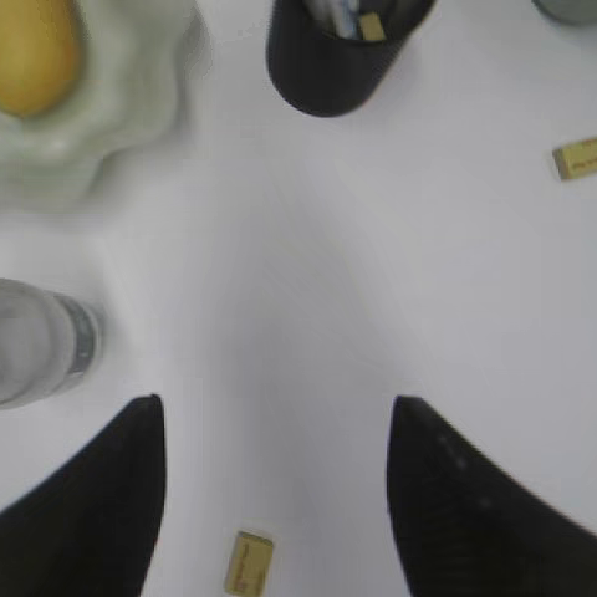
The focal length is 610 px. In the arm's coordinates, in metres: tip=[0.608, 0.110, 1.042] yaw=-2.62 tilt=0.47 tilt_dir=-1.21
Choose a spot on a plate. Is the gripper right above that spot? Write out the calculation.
Plate: pixel (132, 118)
Going straight down, the gripper lands at: (235, 372)
Gap right in the image ≈ -0.061 m
Gap up in the image ≈ 0.146 m
Image right, in the arm's axes = (cos(yaw), sin(yaw)) = (cos(-2.62), sin(-2.62)) = (-0.867, -0.498)
Image up, in the arm's axes = (-sin(yaw), cos(yaw)) = (0.498, -0.867)
Move = gap right * image right + gap up * image up = -0.061 * (-0.867, -0.498) + 0.146 * (0.498, -0.867) = (0.126, -0.096) m
Goal = tip + move = (0.608, 0.110) + (0.126, -0.096) = (0.734, 0.014) m
Distance to move = sqrt(0.126^2 + (-0.096)^2) = 0.158 m
Lined up (within 0.02 m)? 0.158 >= 0.02, so no
